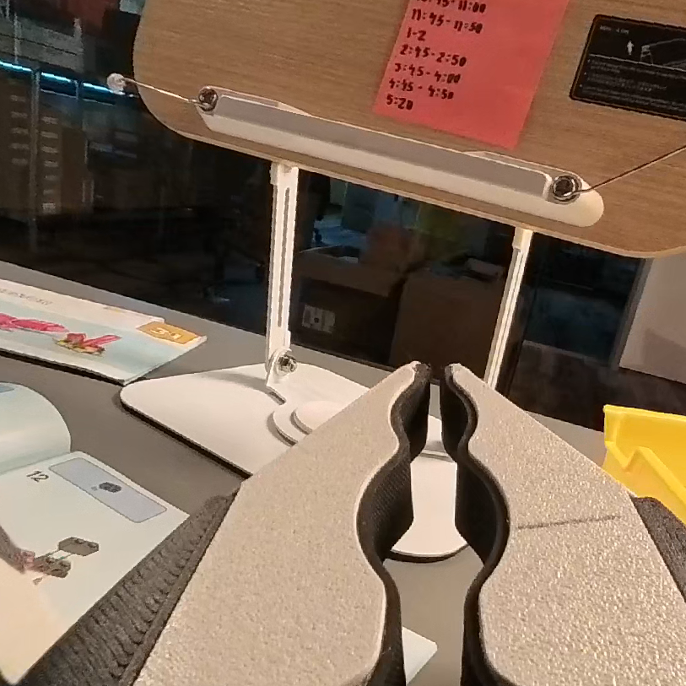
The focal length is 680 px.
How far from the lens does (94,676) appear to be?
72 millimetres

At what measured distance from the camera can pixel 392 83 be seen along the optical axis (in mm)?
358

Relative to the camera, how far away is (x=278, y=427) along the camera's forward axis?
1.276 feet

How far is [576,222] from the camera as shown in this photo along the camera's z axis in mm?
301
